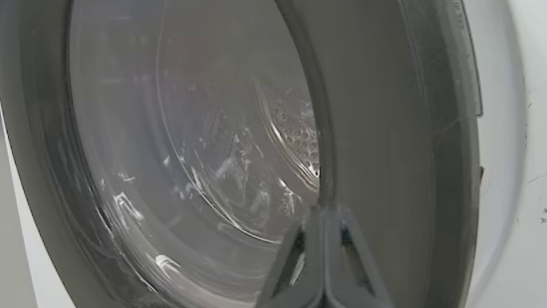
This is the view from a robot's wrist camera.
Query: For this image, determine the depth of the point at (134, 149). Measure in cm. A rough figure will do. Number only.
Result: 47
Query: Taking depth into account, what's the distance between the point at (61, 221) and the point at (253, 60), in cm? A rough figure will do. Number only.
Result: 26
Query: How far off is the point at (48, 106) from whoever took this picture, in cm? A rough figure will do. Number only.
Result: 46
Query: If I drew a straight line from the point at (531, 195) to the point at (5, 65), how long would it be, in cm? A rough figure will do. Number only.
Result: 44
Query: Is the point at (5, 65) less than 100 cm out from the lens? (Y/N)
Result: Y
